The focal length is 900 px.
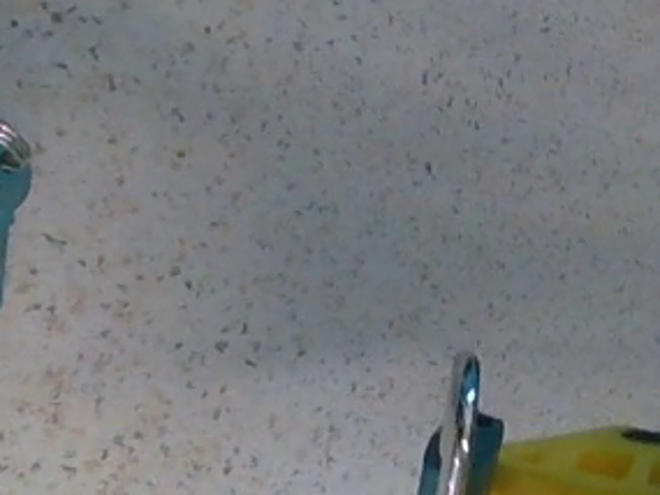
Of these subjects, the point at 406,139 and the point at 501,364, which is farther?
the point at 501,364

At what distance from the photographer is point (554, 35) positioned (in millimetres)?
387

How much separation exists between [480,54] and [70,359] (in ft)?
0.669

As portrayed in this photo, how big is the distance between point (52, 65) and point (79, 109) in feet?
0.041

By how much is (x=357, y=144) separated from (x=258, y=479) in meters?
0.111

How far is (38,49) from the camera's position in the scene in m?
0.212

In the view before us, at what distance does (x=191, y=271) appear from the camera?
245 mm

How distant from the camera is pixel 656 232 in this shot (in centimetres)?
45.4

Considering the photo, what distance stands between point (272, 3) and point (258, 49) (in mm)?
16

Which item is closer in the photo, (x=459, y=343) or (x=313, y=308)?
(x=313, y=308)

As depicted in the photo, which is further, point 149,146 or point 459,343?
point 459,343

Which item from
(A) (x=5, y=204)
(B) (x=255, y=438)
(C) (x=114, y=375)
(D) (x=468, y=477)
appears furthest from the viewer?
(B) (x=255, y=438)

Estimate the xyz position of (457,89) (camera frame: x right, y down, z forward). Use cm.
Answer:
(4.6, -5.8, 33.6)

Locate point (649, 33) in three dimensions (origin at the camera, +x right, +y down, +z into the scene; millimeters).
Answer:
(155, -104, 453)

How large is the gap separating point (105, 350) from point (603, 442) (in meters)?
0.119

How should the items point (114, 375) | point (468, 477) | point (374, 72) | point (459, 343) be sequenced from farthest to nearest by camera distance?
point (459, 343), point (374, 72), point (114, 375), point (468, 477)

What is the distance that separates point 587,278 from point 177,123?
22.7 cm

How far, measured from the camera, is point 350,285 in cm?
29.1

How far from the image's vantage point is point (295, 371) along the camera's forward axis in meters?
0.273

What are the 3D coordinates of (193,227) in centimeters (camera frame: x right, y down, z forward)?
(-3.8, -0.5, 24.6)

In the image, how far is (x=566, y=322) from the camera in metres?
0.389

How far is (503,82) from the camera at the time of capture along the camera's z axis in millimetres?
359

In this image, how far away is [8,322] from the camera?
20.5 centimetres
